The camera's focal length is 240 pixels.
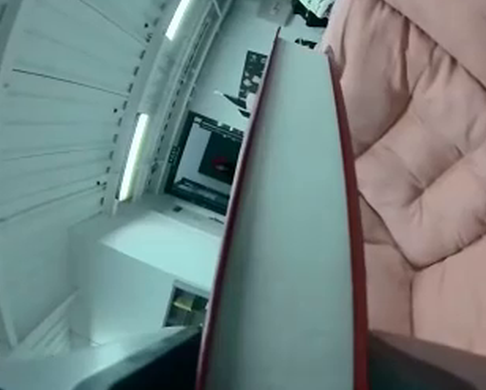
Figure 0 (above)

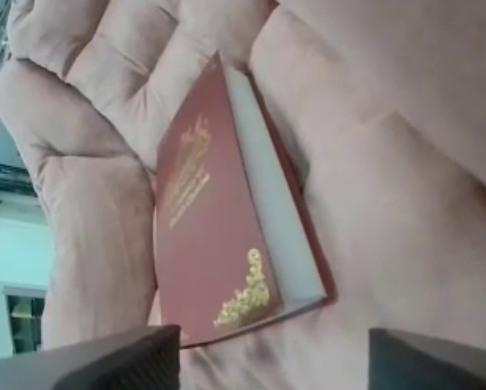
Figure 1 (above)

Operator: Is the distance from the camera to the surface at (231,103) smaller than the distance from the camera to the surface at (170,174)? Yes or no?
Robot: yes
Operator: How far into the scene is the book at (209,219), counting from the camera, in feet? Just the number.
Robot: 0.5
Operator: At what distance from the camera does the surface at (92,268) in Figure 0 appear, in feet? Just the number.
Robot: 9.0
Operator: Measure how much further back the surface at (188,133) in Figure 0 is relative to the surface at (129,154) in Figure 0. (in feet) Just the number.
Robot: 5.7
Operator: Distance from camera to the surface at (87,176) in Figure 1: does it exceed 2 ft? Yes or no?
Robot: no
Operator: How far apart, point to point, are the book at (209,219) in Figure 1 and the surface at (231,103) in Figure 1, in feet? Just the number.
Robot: 0.3
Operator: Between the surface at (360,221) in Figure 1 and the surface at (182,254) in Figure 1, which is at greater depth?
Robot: surface at (182,254) in Figure 1
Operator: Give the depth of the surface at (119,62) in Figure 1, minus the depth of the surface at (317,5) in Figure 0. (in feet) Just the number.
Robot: -4.8
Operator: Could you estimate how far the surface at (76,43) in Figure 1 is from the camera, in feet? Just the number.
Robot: 1.1
